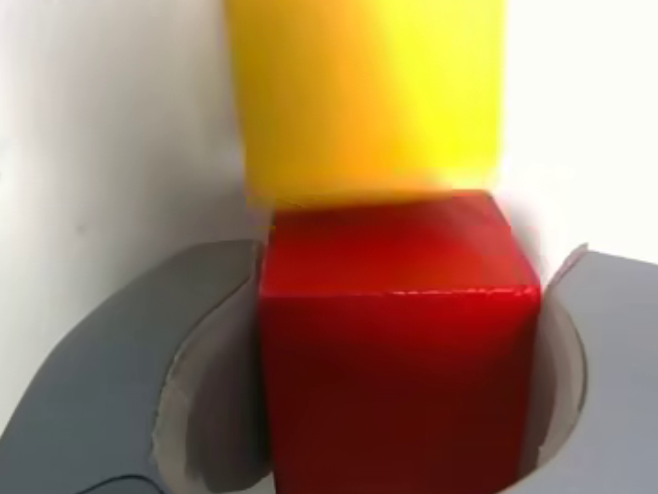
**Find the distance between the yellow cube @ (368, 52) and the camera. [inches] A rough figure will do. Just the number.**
5

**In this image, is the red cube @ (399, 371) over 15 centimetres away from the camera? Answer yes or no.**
no

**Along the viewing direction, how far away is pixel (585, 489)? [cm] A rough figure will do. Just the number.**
7

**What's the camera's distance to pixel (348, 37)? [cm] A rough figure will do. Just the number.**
13

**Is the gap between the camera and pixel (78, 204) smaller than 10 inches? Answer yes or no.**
yes

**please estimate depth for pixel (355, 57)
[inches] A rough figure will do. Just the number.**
5

